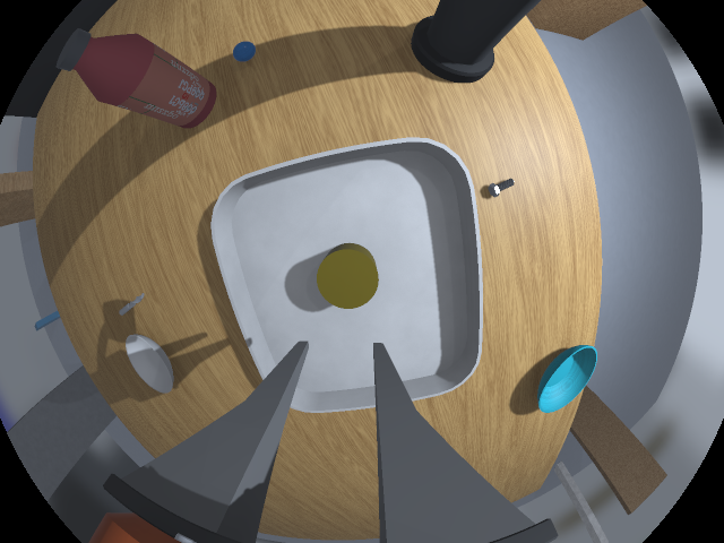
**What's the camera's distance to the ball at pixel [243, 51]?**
15.4 cm

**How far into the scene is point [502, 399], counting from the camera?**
28.9 cm

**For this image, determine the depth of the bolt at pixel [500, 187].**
20.5 cm

